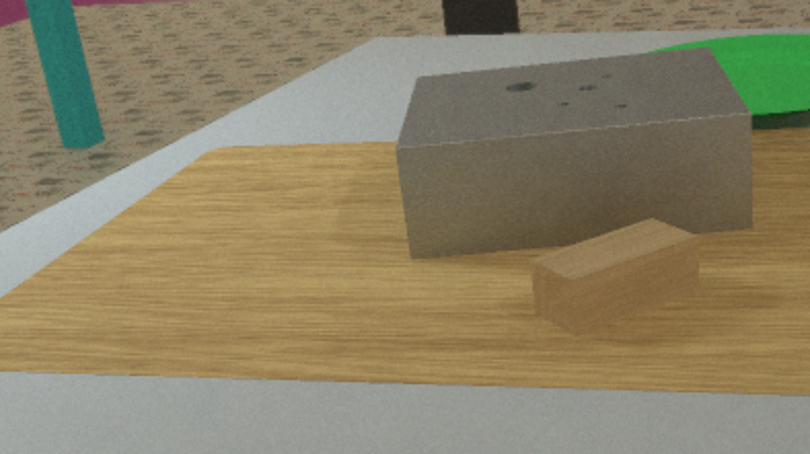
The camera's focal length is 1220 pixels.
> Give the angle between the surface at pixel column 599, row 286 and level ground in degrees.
90°
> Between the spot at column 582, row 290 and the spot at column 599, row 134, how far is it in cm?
11.3 cm
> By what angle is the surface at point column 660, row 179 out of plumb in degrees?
0°
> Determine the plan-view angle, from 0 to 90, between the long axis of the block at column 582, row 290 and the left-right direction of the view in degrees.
28°
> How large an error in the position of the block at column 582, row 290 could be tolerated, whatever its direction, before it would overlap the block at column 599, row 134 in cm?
4.3 cm
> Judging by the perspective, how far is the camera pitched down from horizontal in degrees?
20°
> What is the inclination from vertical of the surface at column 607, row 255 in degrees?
89°
